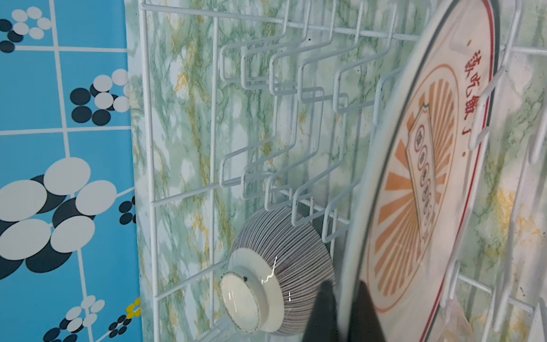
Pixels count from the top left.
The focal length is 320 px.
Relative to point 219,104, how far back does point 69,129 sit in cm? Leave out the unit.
15.7
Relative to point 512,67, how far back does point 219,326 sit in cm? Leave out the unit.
18.5
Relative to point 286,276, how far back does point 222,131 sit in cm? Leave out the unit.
11.9
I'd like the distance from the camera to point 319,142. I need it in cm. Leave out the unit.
29.8
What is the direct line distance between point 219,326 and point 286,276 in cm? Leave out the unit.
11.6
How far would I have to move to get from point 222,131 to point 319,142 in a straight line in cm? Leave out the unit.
14.2
